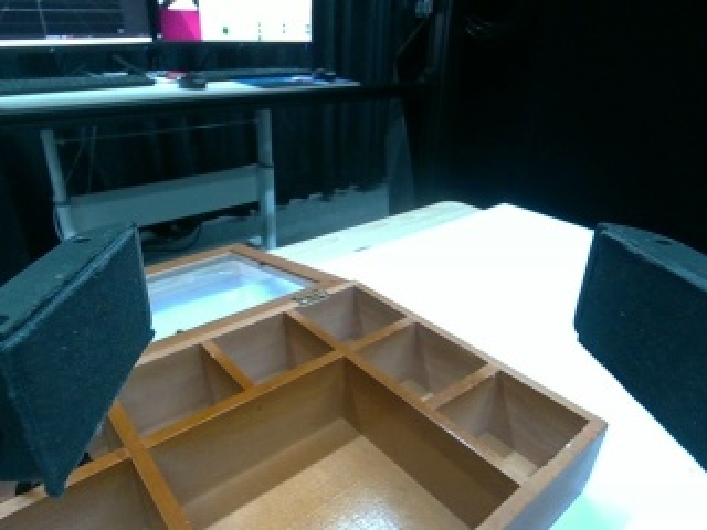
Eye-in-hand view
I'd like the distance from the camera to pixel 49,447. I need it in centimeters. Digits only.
6.4
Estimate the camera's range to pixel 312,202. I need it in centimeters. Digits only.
268.1
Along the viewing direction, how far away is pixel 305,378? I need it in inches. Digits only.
10.8
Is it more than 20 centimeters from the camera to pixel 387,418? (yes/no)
Yes.
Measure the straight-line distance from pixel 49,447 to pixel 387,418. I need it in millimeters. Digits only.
225
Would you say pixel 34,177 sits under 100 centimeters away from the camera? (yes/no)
No.
